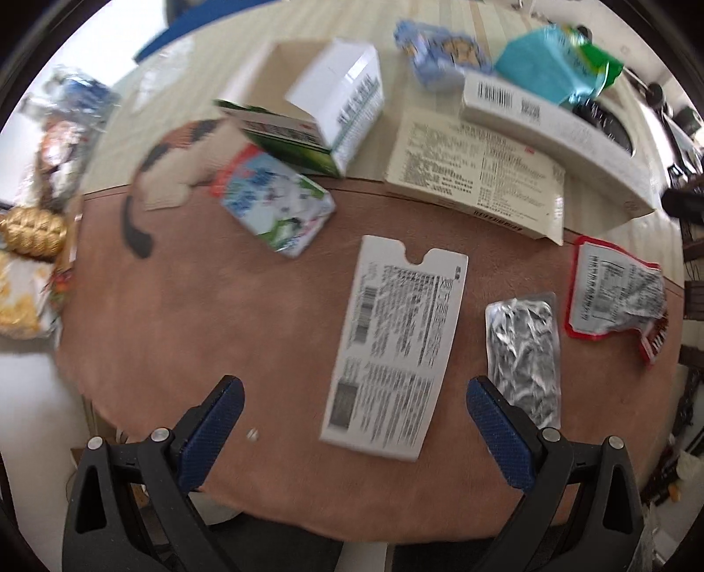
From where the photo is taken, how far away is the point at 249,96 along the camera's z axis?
5.93 inches

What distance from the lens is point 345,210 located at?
10.09 inches

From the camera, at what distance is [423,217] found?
246 mm

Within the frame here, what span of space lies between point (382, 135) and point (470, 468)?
36.1 cm

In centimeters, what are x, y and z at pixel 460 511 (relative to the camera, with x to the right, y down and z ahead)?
(11.5, 23.5, 21.7)

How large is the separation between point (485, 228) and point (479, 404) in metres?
0.188

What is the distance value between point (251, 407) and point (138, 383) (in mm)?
199

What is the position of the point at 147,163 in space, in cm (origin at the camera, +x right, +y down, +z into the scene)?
(-35.4, -22.9, 31.4)

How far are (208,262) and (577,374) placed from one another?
42.8cm

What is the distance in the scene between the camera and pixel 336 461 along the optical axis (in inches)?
9.43

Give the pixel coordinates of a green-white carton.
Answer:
(326, 119)

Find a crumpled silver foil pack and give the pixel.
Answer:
[526, 357]

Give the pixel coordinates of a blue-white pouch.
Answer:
[275, 205]

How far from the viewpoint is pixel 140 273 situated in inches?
11.56

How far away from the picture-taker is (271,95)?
0.487ft

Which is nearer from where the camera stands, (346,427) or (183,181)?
(346,427)

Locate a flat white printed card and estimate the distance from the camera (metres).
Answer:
(394,348), 0.235 metres

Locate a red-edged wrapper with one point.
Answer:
(616, 293)

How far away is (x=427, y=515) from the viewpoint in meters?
0.222

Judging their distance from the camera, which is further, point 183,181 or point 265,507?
point 183,181

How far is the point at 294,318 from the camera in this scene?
25.5 centimetres

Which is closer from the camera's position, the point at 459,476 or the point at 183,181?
the point at 459,476
